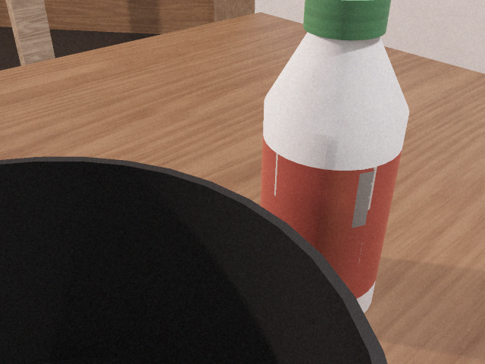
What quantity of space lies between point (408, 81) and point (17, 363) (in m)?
0.420

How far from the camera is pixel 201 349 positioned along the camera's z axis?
0.612 ft

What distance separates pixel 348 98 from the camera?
176 mm

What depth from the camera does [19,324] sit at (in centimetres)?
19.1

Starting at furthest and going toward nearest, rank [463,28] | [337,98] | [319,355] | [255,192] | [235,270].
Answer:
[463,28]
[255,192]
[337,98]
[235,270]
[319,355]

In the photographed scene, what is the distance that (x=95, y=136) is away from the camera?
0.387 m

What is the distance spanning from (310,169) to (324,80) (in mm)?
33

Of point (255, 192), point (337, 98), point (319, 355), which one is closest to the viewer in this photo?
point (319, 355)

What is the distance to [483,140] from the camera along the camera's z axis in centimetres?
38.7

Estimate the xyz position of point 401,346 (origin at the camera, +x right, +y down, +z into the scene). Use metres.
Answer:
(0.069, 0.072, 0.221)

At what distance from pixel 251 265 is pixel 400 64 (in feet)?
1.458

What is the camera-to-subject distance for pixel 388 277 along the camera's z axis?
25.8 cm

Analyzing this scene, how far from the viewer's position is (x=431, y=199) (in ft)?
1.045

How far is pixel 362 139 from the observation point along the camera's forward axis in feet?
0.585

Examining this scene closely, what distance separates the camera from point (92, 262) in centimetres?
18.1

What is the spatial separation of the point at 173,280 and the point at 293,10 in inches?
22.19

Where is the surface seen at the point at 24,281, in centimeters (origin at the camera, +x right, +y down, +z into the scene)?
(-7.9, 3.6, 18.2)

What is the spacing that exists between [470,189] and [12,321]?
0.906ft

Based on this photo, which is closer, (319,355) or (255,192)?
(319,355)

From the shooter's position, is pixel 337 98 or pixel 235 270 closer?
pixel 235 270

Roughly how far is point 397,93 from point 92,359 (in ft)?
0.523

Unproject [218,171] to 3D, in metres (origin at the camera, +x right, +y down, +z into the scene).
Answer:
(-0.016, -0.007, 0.345)
